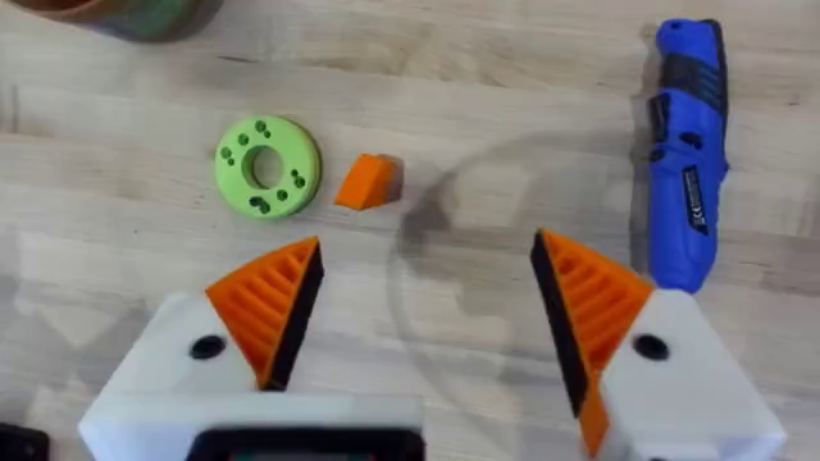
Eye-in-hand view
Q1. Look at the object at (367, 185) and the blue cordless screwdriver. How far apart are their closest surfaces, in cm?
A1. 19.8

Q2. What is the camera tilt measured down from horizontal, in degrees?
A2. 81

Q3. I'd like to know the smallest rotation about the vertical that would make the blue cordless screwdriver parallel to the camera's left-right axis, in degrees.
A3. 90

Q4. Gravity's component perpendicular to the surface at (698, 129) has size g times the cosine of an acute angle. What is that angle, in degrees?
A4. 7

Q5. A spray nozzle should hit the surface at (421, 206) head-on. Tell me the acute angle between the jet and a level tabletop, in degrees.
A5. 90

